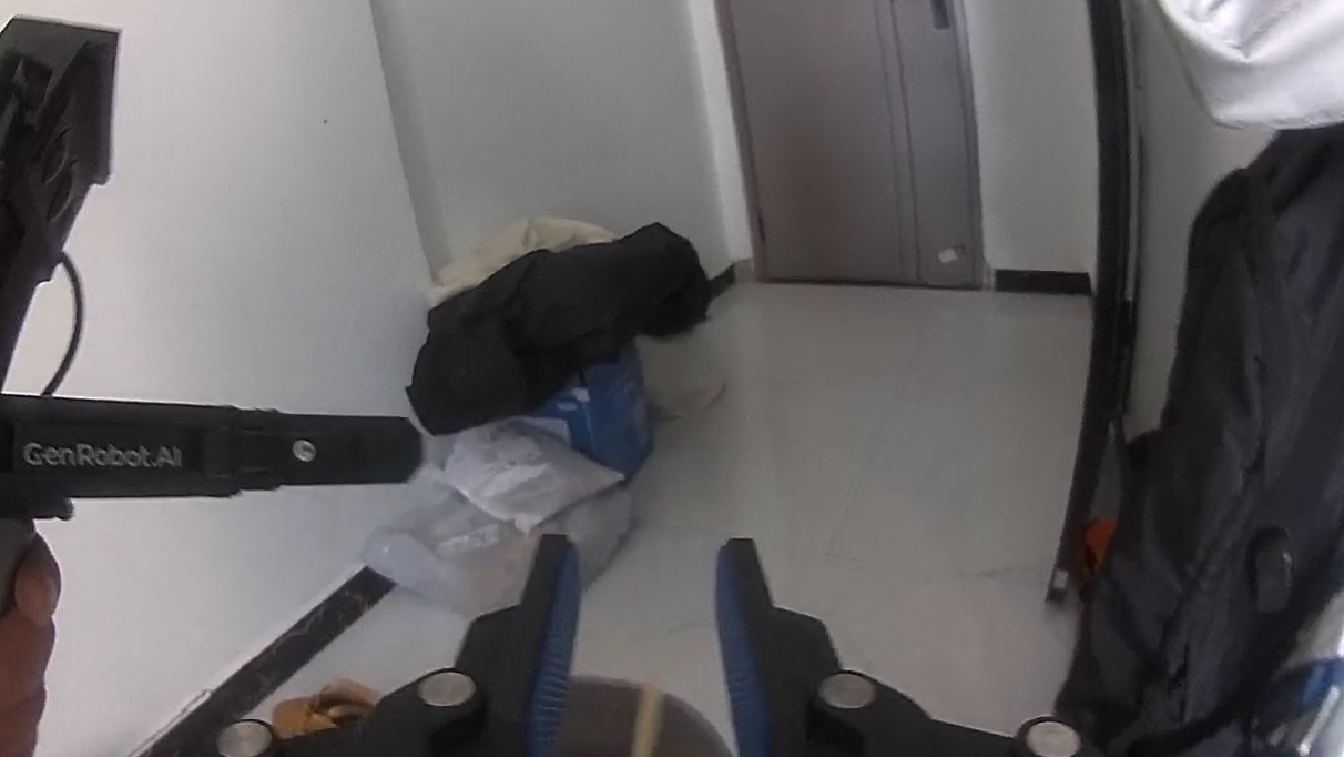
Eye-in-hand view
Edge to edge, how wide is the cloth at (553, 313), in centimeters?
21.7 centimeters wide.
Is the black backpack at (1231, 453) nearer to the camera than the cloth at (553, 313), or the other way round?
The black backpack is nearer.
